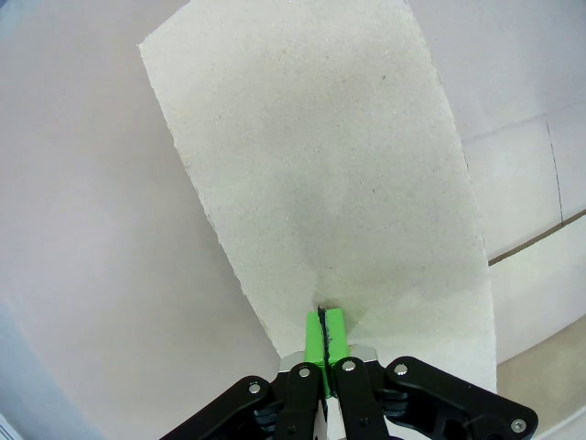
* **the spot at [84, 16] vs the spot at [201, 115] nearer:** spot at [201, 115]
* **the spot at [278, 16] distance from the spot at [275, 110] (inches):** 1.4
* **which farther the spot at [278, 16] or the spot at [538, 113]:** spot at [538, 113]
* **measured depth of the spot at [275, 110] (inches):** 4.7
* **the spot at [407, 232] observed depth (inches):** 4.7
